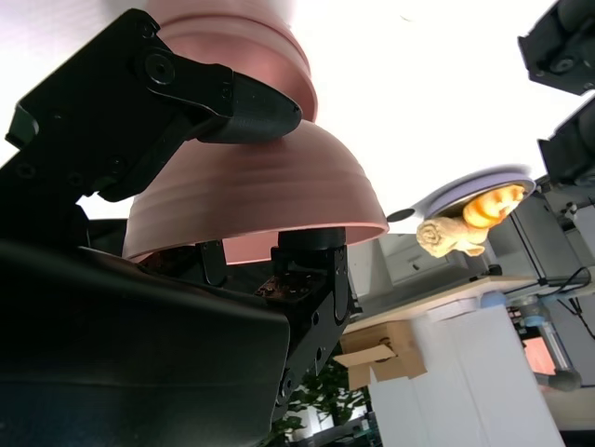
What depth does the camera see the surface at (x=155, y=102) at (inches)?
3.1 in

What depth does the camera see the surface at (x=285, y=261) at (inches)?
5.7 in

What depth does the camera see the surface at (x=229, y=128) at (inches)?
3.8 in

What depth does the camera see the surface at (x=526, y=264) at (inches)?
66.3 in

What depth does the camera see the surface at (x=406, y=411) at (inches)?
82.4 in

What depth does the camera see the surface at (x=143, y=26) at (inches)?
3.2 in

